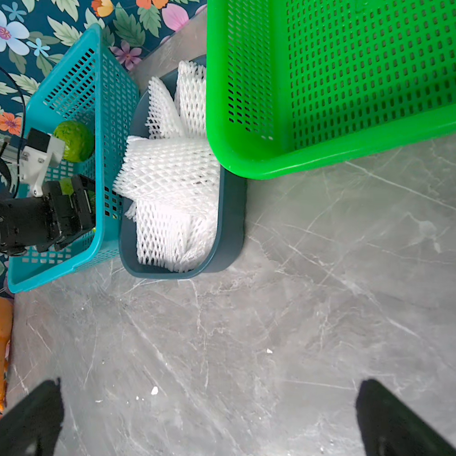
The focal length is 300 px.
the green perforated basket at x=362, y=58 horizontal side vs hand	right
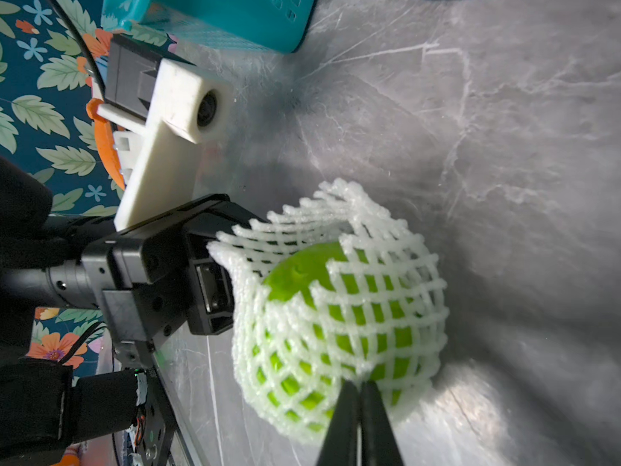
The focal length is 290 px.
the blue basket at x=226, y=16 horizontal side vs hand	left
